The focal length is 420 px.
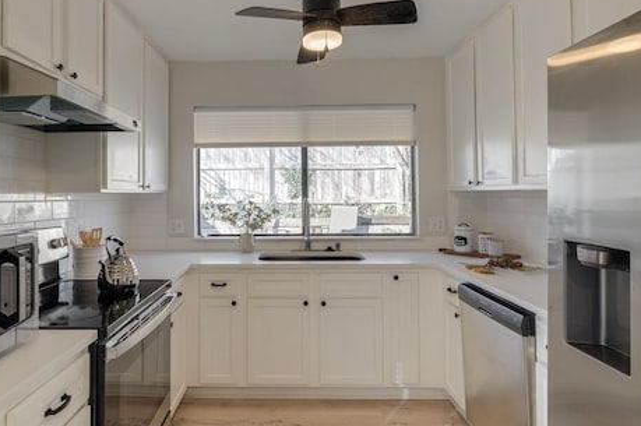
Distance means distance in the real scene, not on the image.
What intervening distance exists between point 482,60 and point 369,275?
5.15 ft

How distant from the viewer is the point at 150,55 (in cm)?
275

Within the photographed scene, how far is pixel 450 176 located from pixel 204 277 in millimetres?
2046

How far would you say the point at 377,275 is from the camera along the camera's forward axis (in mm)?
2858

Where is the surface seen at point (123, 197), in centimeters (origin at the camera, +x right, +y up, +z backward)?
(-155, 12, -311)

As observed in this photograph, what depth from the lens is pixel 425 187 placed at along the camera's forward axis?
11.4 ft

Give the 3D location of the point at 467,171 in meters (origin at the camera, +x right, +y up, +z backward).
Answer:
(1.02, 0.30, -3.06)

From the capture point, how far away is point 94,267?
6.94ft

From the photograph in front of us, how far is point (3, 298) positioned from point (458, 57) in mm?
3093

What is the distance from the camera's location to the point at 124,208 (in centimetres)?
313

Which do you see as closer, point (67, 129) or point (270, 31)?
point (67, 129)

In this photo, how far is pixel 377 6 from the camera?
1.89 meters

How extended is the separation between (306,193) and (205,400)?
5.58 feet

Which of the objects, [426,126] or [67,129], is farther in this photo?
[426,126]

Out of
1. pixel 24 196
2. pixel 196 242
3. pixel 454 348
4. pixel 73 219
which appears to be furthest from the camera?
pixel 196 242

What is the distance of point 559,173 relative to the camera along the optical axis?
1341 mm

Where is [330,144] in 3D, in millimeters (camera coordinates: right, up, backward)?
(68, 562, -3388)

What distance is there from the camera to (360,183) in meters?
3.52

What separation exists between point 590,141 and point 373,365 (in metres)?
2.08

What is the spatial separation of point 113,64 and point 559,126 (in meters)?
2.12

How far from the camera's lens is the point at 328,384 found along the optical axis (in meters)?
2.85

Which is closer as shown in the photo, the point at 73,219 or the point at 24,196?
the point at 24,196

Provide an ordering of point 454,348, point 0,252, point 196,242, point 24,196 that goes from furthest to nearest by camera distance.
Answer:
1. point 196,242
2. point 454,348
3. point 24,196
4. point 0,252
